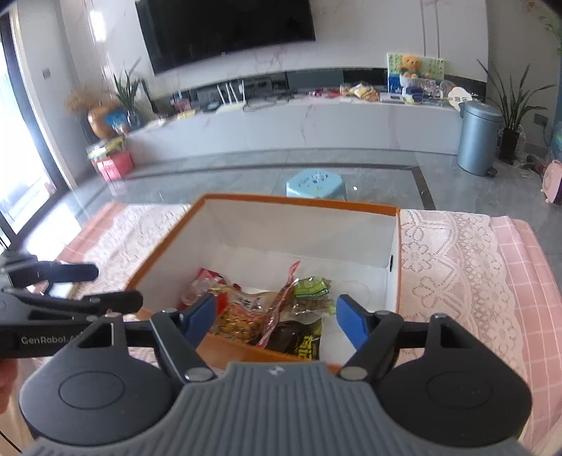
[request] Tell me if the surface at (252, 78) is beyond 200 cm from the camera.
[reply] no
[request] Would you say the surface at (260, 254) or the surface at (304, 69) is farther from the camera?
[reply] Farther: the surface at (304, 69)
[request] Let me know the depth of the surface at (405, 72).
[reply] 123 cm.
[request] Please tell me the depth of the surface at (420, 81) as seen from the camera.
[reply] The surface at (420, 81) sits about 121 cm away.
